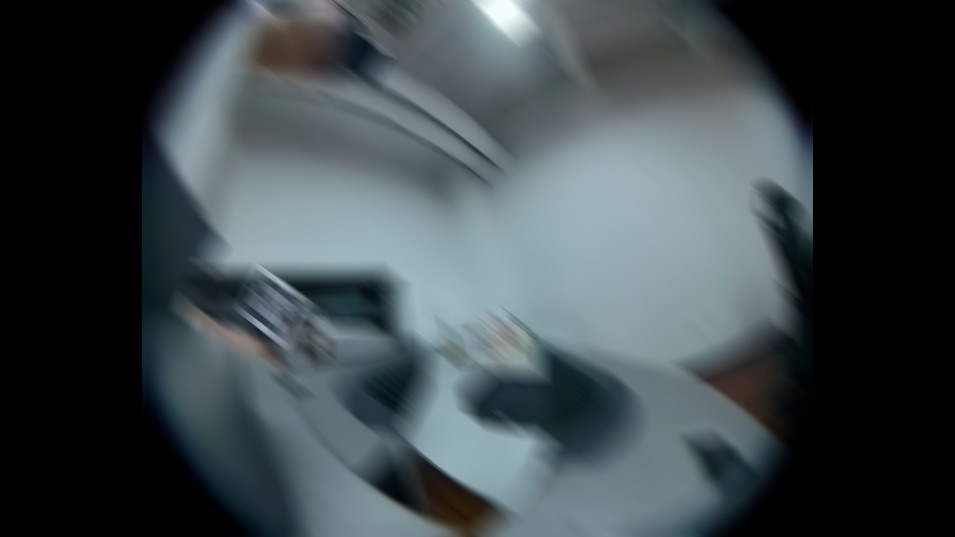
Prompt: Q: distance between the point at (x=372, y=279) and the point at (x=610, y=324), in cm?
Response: Best guess: 181 cm.

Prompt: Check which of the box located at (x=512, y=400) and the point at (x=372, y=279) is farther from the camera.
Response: That's the point at (x=372, y=279).

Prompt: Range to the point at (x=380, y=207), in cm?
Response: Its depth is about 108 cm.

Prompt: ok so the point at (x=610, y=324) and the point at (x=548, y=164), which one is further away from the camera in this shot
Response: The point at (x=548, y=164), I'd say.

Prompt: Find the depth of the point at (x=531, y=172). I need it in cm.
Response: Estimated at 124 cm.

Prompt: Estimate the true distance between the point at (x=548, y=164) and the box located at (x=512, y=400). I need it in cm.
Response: About 152 cm apart.

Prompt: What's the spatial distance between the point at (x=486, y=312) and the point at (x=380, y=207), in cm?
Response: The distance is about 122 cm.

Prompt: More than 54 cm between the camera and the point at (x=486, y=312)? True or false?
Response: true

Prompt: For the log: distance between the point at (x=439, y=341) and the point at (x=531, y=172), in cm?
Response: Just about 162 cm.

